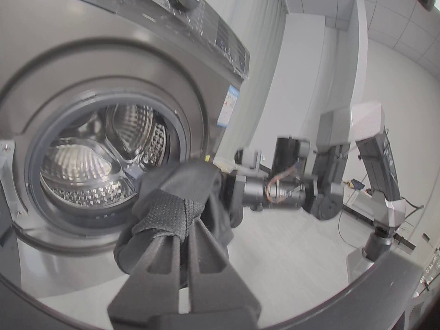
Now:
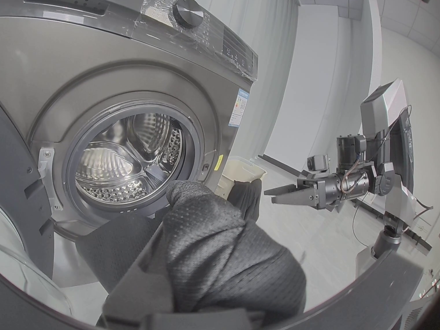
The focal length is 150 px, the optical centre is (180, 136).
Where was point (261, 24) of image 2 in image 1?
[249, 27]
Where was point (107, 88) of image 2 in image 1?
[82, 70]
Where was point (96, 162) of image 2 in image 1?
[72, 161]
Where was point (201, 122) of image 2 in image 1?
[188, 119]
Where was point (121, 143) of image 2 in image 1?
[98, 140]
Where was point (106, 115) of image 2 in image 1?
[79, 103]
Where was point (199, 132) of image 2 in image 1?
[186, 129]
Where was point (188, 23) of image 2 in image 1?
[182, 5]
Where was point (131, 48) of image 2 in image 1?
[114, 24]
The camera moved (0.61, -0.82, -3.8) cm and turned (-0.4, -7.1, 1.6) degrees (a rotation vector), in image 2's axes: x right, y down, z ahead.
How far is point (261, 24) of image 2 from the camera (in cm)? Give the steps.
Match in image 1: (249, 27)
Lens distortion: too large to triangulate
Depth ~ 115.8 cm
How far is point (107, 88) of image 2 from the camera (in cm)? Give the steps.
Match in image 1: (82, 70)
Lens distortion: too large to triangulate
Depth ~ 21.6 cm
